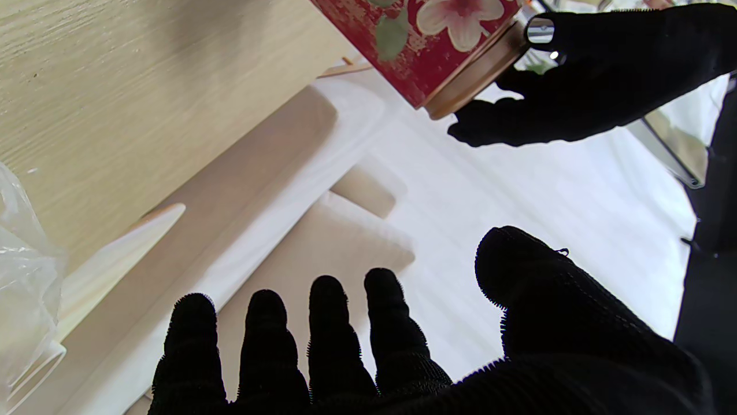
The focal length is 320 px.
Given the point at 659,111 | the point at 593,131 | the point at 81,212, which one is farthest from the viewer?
the point at 659,111

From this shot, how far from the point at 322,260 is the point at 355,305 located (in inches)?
3.87

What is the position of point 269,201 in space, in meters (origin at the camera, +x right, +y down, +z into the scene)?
(-0.174, -0.010, 0.547)

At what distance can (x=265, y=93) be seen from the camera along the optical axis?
45.2cm

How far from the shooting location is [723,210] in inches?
43.91

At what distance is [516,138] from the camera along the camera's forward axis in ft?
0.856

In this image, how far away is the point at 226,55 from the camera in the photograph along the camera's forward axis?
0.306m

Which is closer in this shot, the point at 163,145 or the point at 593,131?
the point at 593,131

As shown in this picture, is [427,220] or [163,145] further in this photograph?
[427,220]

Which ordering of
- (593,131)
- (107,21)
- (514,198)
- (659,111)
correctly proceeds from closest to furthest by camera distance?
1. (107,21)
2. (593,131)
3. (514,198)
4. (659,111)

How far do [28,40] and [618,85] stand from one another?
1.146 feet

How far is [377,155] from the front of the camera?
0.681 metres

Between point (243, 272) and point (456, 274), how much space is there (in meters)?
0.399

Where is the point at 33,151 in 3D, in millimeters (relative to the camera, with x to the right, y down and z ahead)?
(-230, -38, 205)

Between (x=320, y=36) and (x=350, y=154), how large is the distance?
0.796ft

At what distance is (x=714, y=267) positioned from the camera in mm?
994

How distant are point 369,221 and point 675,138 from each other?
1.292 meters

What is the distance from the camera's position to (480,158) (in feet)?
2.575

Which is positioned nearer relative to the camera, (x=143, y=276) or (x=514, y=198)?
(x=143, y=276)

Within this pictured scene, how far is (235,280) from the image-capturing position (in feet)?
1.655

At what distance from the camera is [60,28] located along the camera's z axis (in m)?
0.162

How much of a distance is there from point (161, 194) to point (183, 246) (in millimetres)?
94

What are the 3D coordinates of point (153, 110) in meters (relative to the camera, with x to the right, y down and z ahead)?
(-0.196, -0.088, 0.280)
